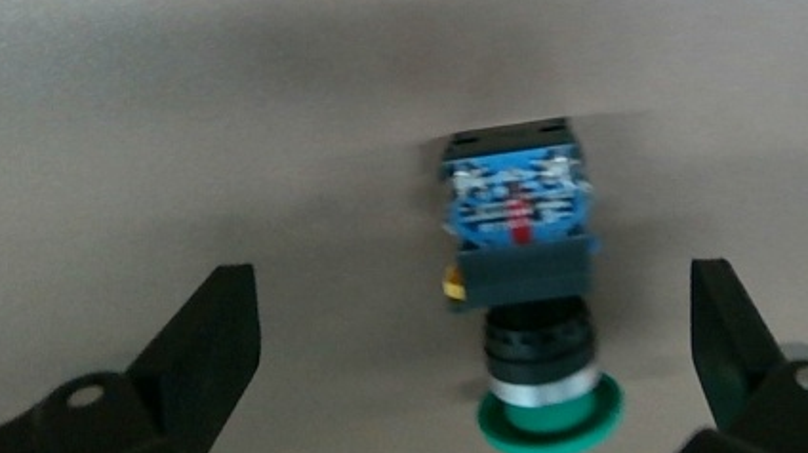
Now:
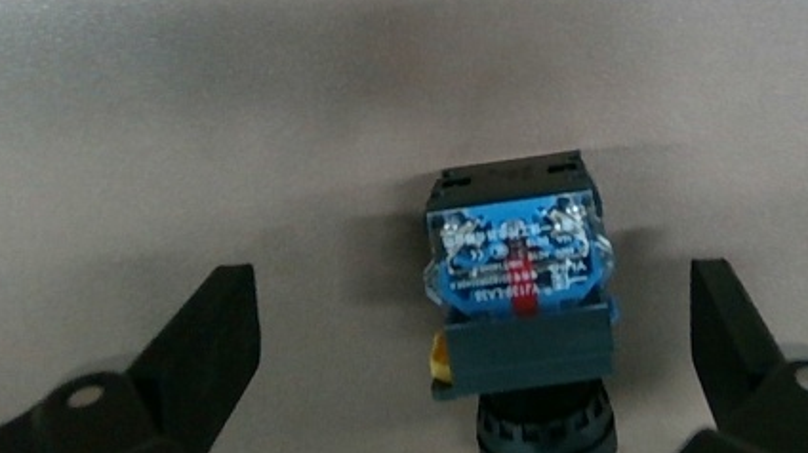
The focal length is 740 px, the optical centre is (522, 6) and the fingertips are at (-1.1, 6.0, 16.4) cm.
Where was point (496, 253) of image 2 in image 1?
[498, 194]
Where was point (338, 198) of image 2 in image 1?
[367, 154]
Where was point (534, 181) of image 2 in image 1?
[528, 138]
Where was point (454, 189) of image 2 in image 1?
[464, 145]
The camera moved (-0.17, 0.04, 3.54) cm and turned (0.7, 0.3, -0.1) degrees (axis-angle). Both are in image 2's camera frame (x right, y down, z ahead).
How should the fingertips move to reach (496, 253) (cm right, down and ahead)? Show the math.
In image 1: (498, 194)
Lens distortion: small
Corrected for the turn = (498, 194) rotated by (-0.7, -0.3, 0.1) degrees = (494, 204)
Parallax in y = 204 − 253 = -49 px
Pixels from centre = 204 − 6 = 198 px
Depth = (focal length × move down − pixels from centre × move ahead) ÷ parallax = (740 × 0.04 − 198 × 3.54) ÷ (-49) = (29.6 − 700.92) ÷ (-49) = -671.32 ÷ (-49) = 13.7 cm
Right of the camera = (x − centre x) × depth ÷ focal length = (496 − 522) × 13.7 ÷ 740 = -0.5 cm
Down from the camera = (y − centre y) × depth ÷ focal length = (253 − 6) × 13.7 ÷ 740 = 4.6 cm
Offset = (right, down, depth) − fingertips = (-0.5, 4.6, 13.7) − (-1.1, 6.0, 16.4) = (0.6, -1.4, -2.7) cm
Would closing now pinch that exact spot? maybe
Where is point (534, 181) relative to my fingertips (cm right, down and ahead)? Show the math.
In image 1: (528, 138)
Lens distortion: small
Corrected for the turn = (528, 138) rotated by (-0.7, -0.3, 0.1) degrees = (524, 147)
Parallax in y = 147 − 181 = -34 px
Pixels from centre = 147 − 6 = 141 px
Depth = (focal length × move down − pixels from centre × move ahead) ÷ parallax = (740 × 0.04 − 141 × 3.54) ÷ (-34) = (29.6 − 499.14) ÷ (-34) = -469.54 ÷ (-34) = 13.8 cm
Right of the camera = (x − centre x) × depth ÷ focal length = (534 − 522) × 13.8 ÷ 740 = 0.2 cm
Down from the camera = (y − centre y) × depth ÷ focal length = (181 − 6) × 13.8 ÷ 740 = 3.3 cm
Offset = (right, down, depth) − fingertips = (0.2, 3.3, 13.8) − (-1.1, 6.0, 16.4) = (1.3, -2.7, -2.6) cm
Would closing now pinch that exact spot? no
